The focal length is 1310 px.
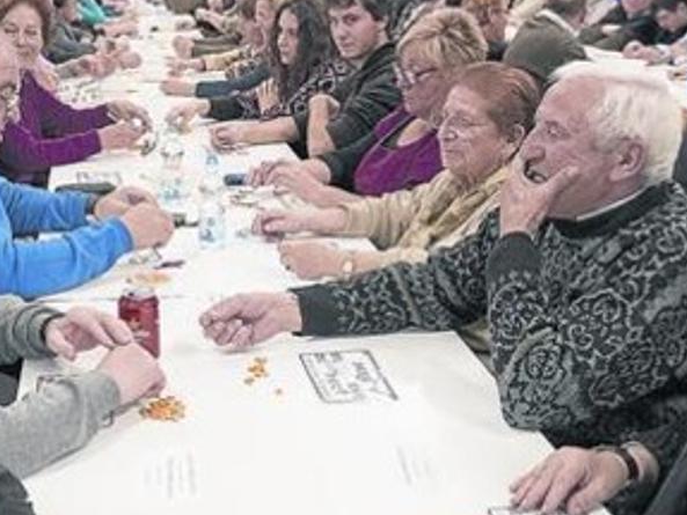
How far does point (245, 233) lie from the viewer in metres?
3.24

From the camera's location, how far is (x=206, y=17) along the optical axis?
851 cm

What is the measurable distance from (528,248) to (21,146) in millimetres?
2367

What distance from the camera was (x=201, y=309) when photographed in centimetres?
260

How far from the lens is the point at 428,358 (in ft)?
7.71

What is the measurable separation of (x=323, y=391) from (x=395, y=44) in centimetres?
232

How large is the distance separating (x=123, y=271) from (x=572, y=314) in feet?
3.91

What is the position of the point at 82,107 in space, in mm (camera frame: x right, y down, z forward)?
(-1018, -589, 5067)

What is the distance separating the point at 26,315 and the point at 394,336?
0.68 meters

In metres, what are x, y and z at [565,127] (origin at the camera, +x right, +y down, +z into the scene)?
(0.36, -0.21, 2.18)

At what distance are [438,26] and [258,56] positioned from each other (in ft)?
8.88

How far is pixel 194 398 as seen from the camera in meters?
2.12

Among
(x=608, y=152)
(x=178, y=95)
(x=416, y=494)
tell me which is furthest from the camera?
(x=178, y=95)

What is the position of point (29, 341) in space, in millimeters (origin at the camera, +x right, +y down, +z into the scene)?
(-544, 147, 2247)

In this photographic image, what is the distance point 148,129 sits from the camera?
4.60 metres

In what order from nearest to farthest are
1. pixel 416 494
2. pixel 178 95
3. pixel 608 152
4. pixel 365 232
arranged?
1. pixel 416 494
2. pixel 608 152
3. pixel 365 232
4. pixel 178 95

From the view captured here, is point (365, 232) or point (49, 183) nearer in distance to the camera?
point (365, 232)

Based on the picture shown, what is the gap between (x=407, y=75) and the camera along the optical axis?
3539 millimetres

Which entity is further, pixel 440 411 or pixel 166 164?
pixel 166 164

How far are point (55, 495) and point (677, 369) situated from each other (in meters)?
0.97

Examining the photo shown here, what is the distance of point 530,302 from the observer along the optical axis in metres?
2.09

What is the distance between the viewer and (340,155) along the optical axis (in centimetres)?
409
